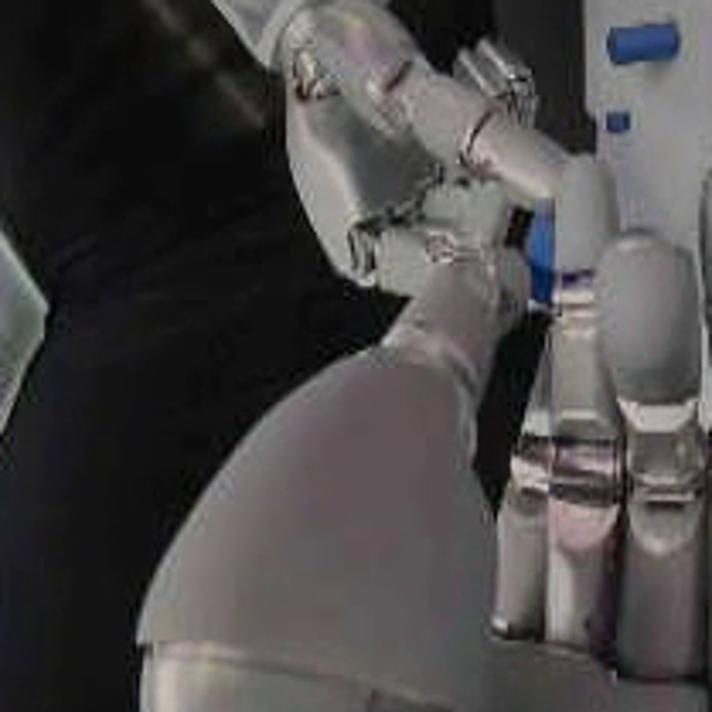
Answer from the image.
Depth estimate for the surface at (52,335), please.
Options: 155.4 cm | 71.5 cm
155.4 cm
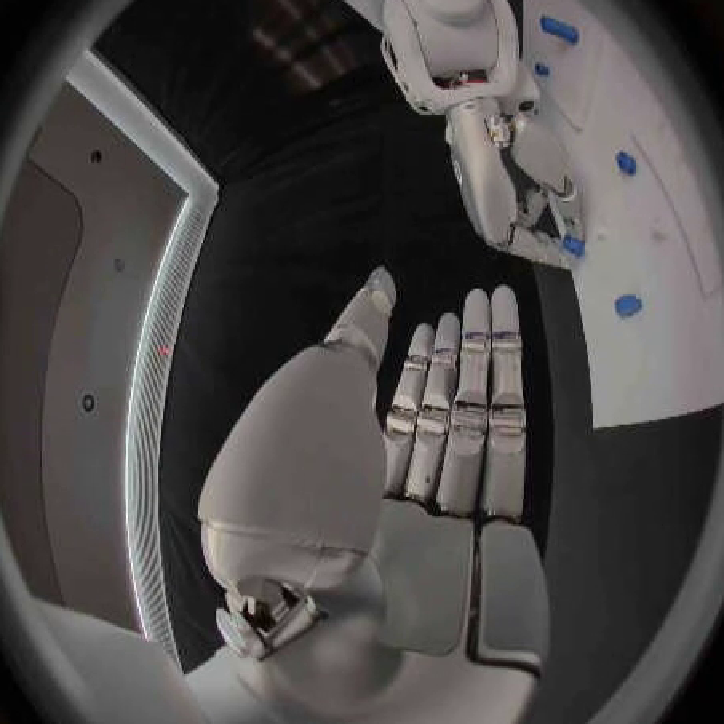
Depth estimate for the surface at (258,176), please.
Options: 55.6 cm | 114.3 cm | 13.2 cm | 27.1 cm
114.3 cm
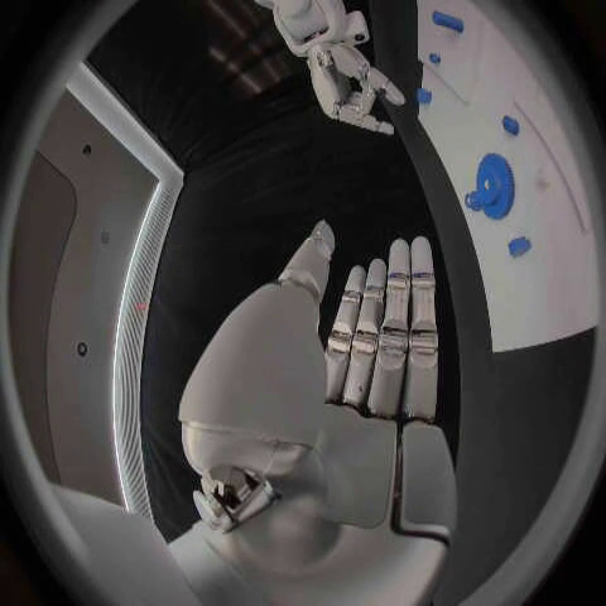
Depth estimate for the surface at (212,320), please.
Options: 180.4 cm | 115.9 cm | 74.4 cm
74.4 cm
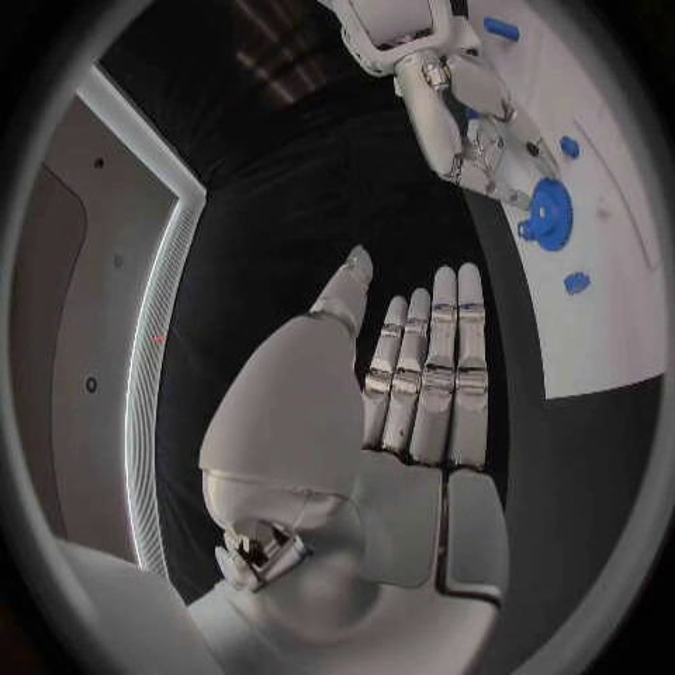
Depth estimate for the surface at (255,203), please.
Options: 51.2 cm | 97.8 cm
97.8 cm
